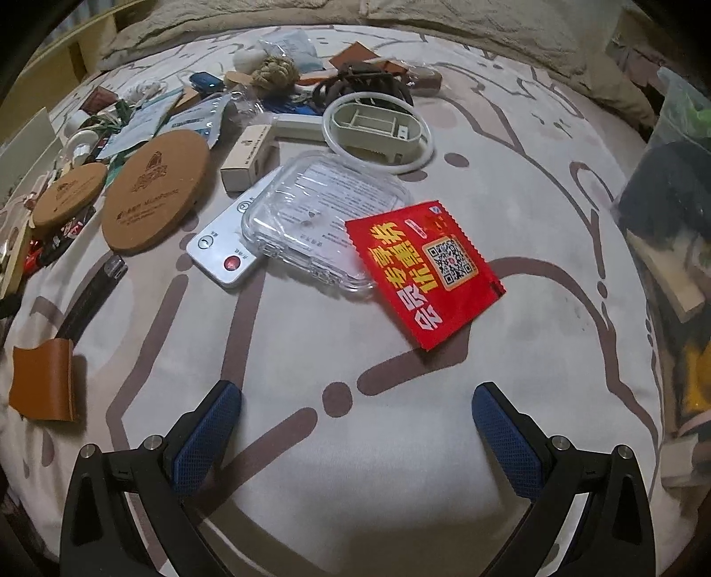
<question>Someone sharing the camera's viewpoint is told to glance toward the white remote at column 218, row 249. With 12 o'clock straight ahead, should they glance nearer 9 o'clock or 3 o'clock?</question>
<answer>9 o'clock</answer>
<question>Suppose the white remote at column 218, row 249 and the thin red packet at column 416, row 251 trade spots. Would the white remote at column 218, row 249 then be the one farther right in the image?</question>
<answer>yes</answer>
